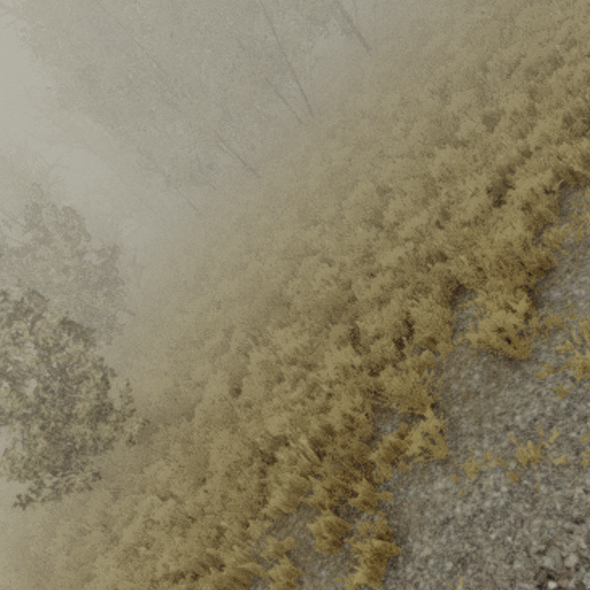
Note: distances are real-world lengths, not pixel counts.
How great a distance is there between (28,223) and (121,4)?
11698mm

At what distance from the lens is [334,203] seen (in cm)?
1261

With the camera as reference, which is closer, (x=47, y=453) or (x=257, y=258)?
(x=47, y=453)

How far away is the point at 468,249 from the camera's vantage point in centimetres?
653

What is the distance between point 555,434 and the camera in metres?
4.09

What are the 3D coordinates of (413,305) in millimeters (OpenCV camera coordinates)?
(1617, 180, 7061)

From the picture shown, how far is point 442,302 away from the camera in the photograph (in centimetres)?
643

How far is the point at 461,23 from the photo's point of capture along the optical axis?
582 inches

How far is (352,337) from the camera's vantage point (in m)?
7.82

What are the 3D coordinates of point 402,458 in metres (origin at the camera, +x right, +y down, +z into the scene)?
(1.10, 1.68, 5.07)

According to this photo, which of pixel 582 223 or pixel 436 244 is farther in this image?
pixel 436 244

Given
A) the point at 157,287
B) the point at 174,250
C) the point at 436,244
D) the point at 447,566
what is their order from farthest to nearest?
the point at 174,250 > the point at 157,287 > the point at 436,244 > the point at 447,566

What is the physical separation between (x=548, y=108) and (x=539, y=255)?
12.3 ft

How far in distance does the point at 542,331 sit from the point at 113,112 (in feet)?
77.5

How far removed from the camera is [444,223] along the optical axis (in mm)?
7854

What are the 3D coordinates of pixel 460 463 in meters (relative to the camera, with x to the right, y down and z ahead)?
(1.53, 1.57, 4.58)

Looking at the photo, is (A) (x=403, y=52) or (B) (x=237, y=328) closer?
(B) (x=237, y=328)

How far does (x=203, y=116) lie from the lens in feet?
68.2

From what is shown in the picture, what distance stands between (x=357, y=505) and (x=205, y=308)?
32.7 ft

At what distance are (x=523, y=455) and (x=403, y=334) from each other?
3.06 meters

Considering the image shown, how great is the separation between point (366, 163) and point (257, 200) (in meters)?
6.37

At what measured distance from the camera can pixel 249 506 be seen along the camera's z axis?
6.44m

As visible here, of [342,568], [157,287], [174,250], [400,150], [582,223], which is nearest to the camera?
[342,568]
